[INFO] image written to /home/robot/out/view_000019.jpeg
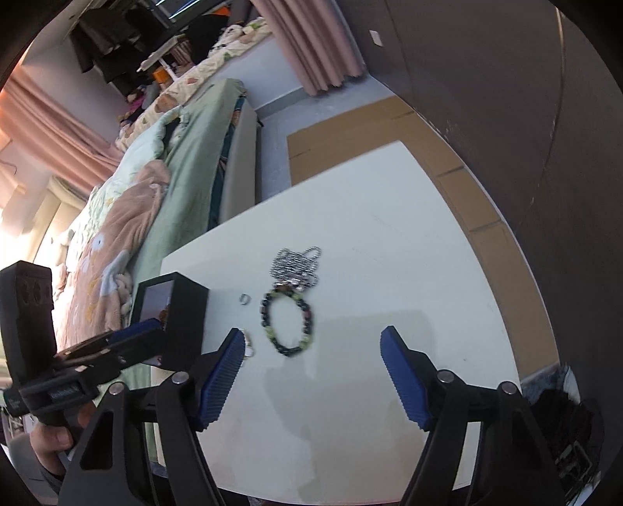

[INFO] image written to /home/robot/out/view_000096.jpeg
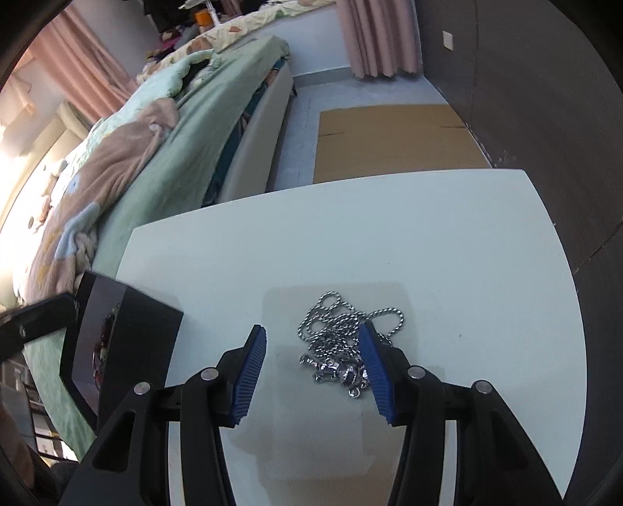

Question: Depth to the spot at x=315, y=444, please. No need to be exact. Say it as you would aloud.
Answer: One hundred eight millimetres

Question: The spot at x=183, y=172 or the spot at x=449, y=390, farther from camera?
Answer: The spot at x=183, y=172

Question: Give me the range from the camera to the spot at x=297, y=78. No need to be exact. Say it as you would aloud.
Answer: One thousand two hundred nineteen millimetres

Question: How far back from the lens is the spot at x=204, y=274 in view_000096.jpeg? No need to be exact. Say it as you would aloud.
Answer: One hundred eighty-two millimetres

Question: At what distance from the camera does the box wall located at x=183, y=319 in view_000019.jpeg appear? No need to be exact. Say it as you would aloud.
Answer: Two hundred fifty-one millimetres

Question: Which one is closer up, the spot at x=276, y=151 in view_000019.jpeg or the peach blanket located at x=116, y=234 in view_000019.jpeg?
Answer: The peach blanket located at x=116, y=234 in view_000019.jpeg

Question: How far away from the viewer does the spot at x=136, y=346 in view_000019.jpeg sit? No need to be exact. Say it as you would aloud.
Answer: One hundred twenty-five millimetres

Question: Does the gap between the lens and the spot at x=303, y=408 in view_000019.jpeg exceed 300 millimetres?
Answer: No

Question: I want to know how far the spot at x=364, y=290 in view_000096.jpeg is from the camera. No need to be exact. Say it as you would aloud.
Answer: One hundred forty-two millimetres

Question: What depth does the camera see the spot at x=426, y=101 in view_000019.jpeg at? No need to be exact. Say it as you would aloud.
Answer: Seven hundred forty-three millimetres

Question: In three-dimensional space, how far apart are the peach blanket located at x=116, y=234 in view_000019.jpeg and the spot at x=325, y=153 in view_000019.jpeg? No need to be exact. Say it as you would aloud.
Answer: Nine hundred fourteen millimetres

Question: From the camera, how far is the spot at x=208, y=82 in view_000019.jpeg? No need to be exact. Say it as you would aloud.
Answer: One thousand one hundred fifty-eight millimetres

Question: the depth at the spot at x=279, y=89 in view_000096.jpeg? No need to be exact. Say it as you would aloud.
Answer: Eight hundred eighty-six millimetres

